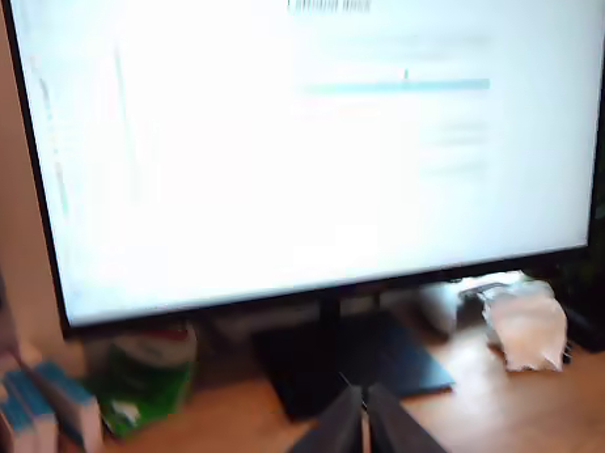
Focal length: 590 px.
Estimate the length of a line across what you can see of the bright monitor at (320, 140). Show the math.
Physical span ≈ 53.1 cm
Edge pixels: (30, 140), (596, 140)
Span in pixels = 596 - 30 = 566 px
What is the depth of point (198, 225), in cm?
50.0
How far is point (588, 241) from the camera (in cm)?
66.8
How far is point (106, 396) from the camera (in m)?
0.573
